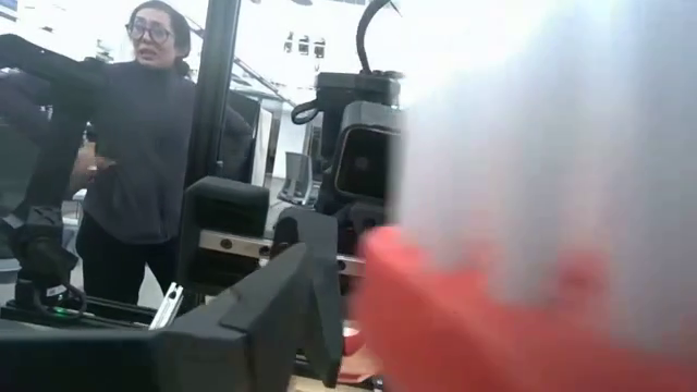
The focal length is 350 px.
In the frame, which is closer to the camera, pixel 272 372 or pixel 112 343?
pixel 112 343

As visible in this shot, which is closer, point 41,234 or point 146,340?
point 146,340

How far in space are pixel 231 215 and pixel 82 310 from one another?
599mm

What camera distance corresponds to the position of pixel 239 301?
69 mm

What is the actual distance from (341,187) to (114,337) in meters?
0.174

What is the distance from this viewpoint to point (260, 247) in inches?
7.92

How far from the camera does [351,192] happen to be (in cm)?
20.8

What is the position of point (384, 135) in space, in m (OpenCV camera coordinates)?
(0.021, -0.035, 0.206)

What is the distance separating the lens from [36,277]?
0.577 m

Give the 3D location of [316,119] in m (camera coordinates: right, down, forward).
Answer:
(-0.023, -0.056, 0.259)

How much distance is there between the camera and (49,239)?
57.9 cm

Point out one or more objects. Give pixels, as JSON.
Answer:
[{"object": "person", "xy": [147, 152]}]

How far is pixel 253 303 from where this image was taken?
68mm

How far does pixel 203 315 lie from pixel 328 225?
144mm

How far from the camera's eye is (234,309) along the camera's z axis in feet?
0.215

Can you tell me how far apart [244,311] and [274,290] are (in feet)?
0.035

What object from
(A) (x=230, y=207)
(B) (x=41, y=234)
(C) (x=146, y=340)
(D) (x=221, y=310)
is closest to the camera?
(C) (x=146, y=340)

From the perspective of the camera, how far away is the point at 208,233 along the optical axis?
19.6 centimetres
